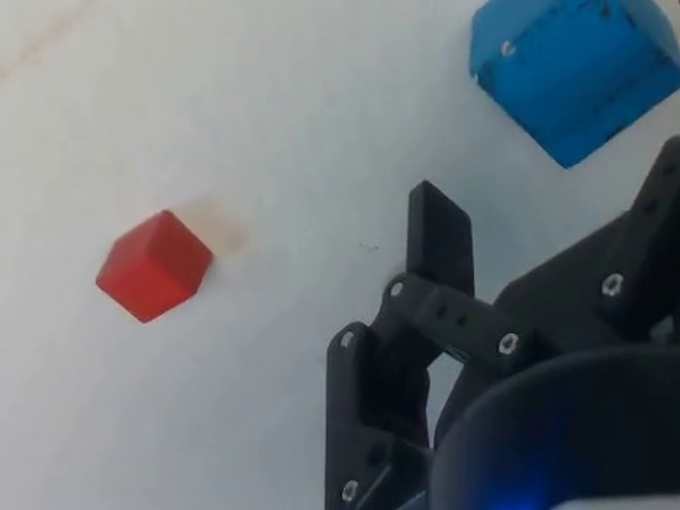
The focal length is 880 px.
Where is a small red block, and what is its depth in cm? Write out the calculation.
Location: (154, 268)
Edges: (119, 303), (190, 232)
Apparent size = sqrt((190 - 119)**2 + (303 - 232)**2) = 100 px
Physical size ~ 4.1 cm
Distance = focal length * physical size / apparent size = 880 * 4.1 / 100 = 36.1 cm
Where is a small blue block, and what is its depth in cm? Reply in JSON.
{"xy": [576, 51], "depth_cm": 26.9}
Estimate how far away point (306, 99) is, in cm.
33.8
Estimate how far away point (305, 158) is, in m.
0.354
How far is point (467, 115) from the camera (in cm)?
33.9
